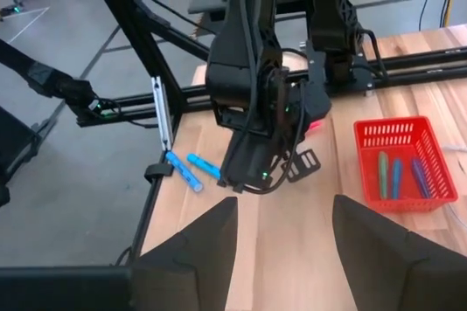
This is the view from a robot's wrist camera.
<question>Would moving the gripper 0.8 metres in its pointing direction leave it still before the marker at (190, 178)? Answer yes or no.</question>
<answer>no</answer>
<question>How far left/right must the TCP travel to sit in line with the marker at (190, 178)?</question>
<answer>It's 0.142 metres to the left.</answer>
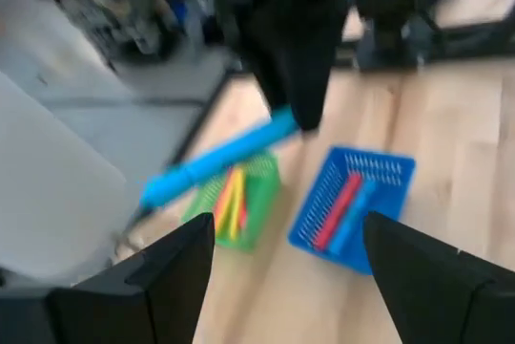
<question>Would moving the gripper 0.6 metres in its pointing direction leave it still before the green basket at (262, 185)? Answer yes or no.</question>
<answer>no</answer>
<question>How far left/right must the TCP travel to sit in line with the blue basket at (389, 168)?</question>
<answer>It's 0.154 metres to the right.</answer>
